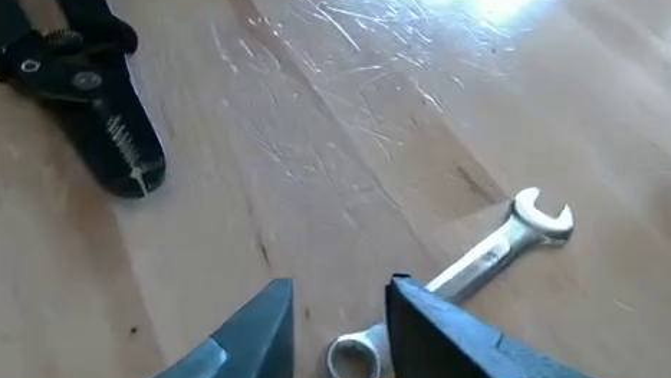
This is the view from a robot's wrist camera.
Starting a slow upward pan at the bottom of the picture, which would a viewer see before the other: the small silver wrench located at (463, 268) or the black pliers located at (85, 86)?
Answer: the small silver wrench
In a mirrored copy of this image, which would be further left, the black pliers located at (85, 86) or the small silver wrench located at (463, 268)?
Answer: the small silver wrench
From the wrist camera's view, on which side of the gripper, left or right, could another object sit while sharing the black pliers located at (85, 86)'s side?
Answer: left
